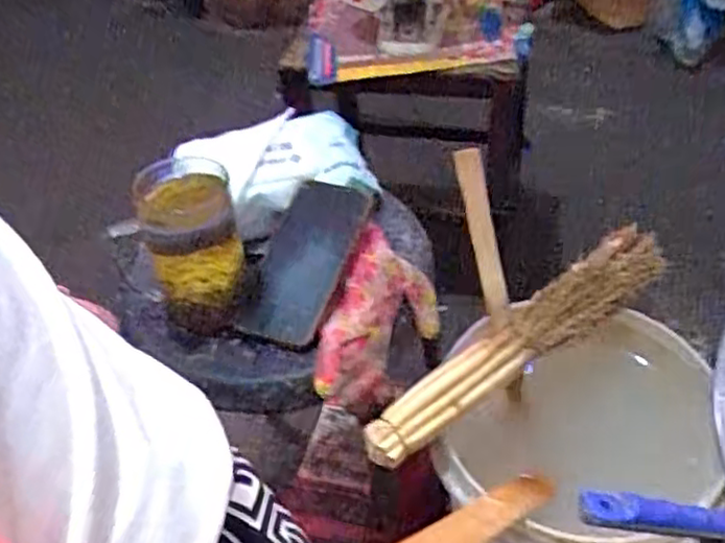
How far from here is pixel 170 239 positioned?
62.0cm

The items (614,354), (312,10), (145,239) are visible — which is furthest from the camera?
(312,10)

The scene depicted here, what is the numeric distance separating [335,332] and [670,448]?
33.8 centimetres

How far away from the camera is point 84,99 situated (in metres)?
0.581

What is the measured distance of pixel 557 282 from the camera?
68.1cm

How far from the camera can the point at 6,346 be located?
17.7 cm

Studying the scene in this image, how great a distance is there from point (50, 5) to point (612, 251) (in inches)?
20.76

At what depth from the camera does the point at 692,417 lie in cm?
66.4

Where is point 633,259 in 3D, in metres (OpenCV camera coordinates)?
(0.262, -0.012, 0.701)

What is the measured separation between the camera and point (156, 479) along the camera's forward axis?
0.200 metres

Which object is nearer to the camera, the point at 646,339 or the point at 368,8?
the point at 646,339

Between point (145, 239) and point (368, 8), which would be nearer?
point (145, 239)

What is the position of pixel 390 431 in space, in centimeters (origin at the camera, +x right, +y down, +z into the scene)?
(2.2, 12.9, 58.5)

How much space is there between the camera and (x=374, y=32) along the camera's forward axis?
1065mm

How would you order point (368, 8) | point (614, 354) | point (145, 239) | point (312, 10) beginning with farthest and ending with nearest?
point (312, 10)
point (368, 8)
point (614, 354)
point (145, 239)

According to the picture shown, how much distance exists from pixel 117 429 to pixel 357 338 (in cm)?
39.8

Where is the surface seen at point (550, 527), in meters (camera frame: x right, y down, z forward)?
(0.145, 0.198, 0.559)

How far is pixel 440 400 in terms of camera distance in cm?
60.5

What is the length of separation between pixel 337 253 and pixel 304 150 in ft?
0.384

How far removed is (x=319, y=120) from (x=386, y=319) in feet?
0.809

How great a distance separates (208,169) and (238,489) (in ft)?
1.410

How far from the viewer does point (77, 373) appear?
191 mm

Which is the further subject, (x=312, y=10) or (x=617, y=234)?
(x=312, y=10)
